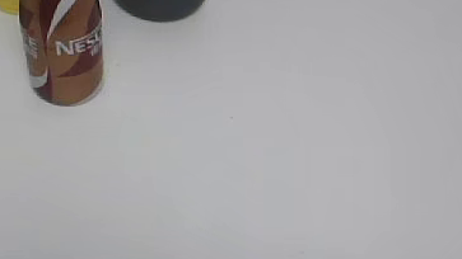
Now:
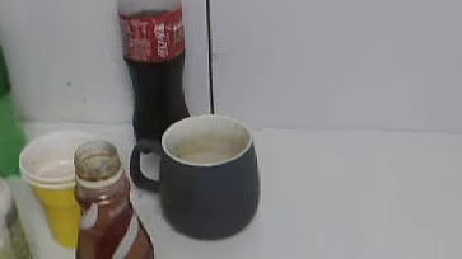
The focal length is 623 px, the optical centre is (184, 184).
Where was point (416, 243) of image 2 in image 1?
[357, 43]
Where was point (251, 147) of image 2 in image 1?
out of view
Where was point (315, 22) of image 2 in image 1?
out of view
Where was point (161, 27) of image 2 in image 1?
out of view
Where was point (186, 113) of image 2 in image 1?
out of view
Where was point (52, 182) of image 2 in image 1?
out of view
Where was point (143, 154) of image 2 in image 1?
out of view
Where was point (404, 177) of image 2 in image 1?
out of view
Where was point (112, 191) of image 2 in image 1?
out of view
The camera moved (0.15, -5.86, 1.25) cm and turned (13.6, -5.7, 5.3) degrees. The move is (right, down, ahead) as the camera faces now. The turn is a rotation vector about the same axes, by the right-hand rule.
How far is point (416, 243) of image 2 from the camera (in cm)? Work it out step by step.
Match in image 1: (357, 43)
Lens distortion: small
Corrected for the turn = (357, 43) rotated by (-13.6, 5.7, -5.3) degrees = (413, 173)
Parallax in y = 173 - 243 = -70 px
Pixels from centre = 173 - 184 = -11 px
Depth = (focal length × move down - pixels from centre × move ahead) / parallax = (623 × (-5.86) - (-11) × 1.25) / (-70) = (-3650.78 - (-13.75)) / (-70) = -3637.03 / (-70) = 52.0 cm
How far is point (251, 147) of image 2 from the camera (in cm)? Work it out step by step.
Match in image 1: out of view, so can't triangulate
Depth ≈ 51.4 cm
